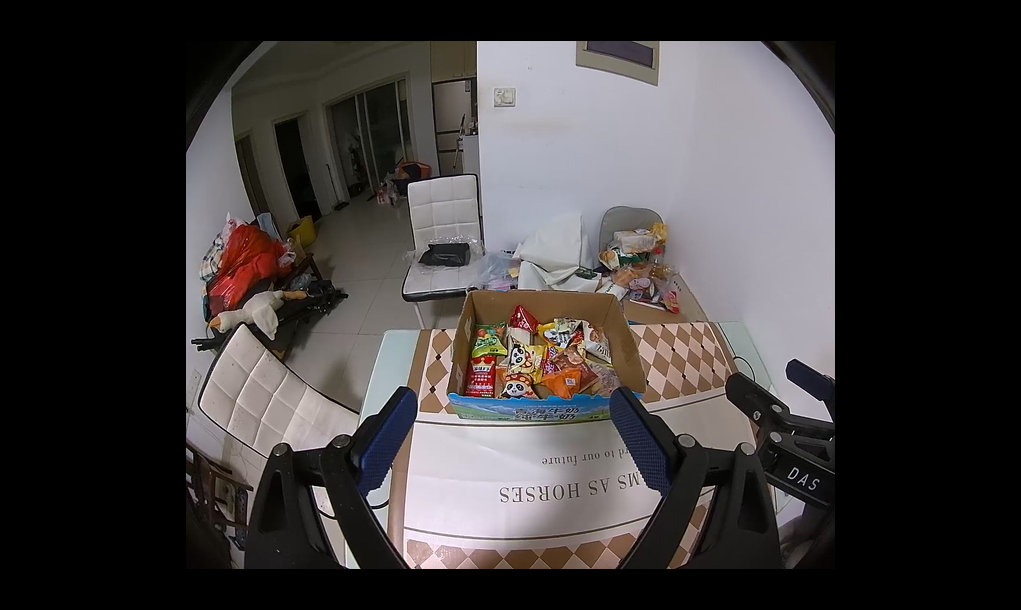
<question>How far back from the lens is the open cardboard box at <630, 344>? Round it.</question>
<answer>44 centimeters</answer>
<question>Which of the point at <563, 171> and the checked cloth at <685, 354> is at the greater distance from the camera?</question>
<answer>The point at <563, 171></answer>
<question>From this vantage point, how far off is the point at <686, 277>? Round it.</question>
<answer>98 centimeters</answer>
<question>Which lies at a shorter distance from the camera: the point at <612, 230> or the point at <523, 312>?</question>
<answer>The point at <523, 312></answer>
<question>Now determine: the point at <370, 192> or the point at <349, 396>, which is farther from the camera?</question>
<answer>The point at <370, 192></answer>
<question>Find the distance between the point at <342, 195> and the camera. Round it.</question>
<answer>327 centimeters</answer>
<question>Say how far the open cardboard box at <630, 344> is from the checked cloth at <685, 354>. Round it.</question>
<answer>25 centimeters</answer>
